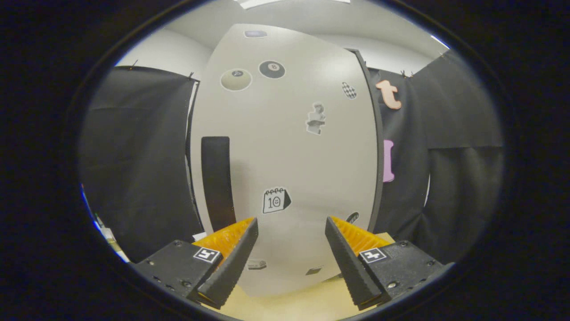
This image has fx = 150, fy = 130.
### How far into the scene is the surface at x=175, y=116, counting from the camera? Roughly is fine. Write numbers in words.
Seven hundred seventy-five millimetres

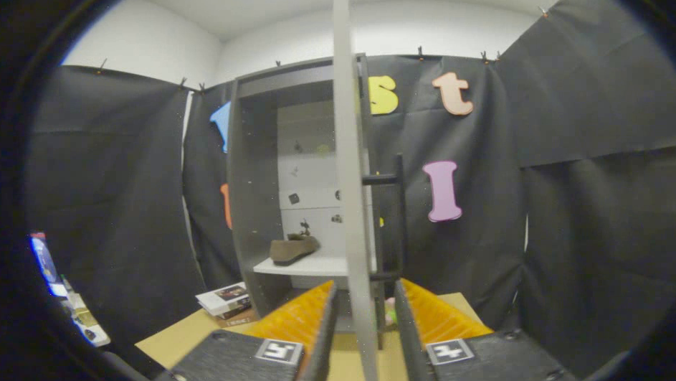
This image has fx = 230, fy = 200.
### How far into the scene is the surface at x=411, y=251, counting from the camera? Roughly is fine. Write numbers in words.
One thousand thirty millimetres

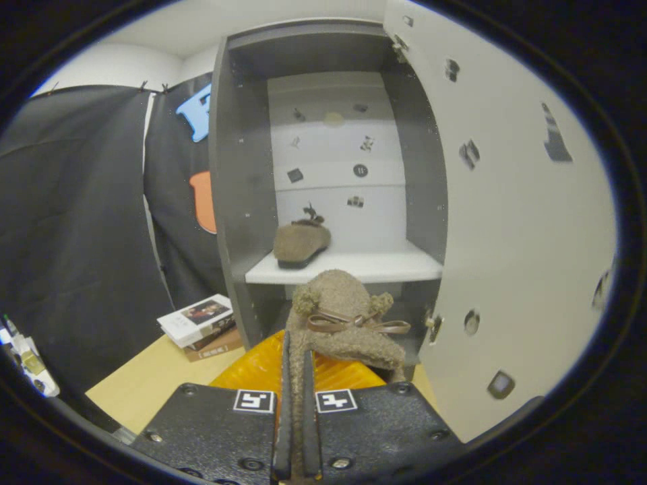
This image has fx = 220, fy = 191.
### How far into the scene is the surface at x=125, y=213, counting from the camera? Roughly is fine. Write numbers in words.
Six hundred ninety-three millimetres

